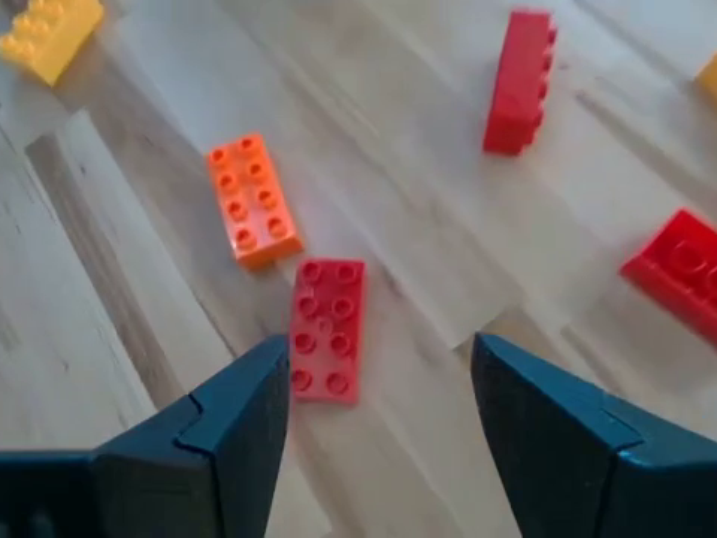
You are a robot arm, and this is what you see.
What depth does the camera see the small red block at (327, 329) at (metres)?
0.216 m

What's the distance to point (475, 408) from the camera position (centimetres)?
21.8 cm

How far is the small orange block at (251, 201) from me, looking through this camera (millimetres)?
238 mm

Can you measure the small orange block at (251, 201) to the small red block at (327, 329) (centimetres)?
7.6 cm

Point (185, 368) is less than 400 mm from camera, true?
yes

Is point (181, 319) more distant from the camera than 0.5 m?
no

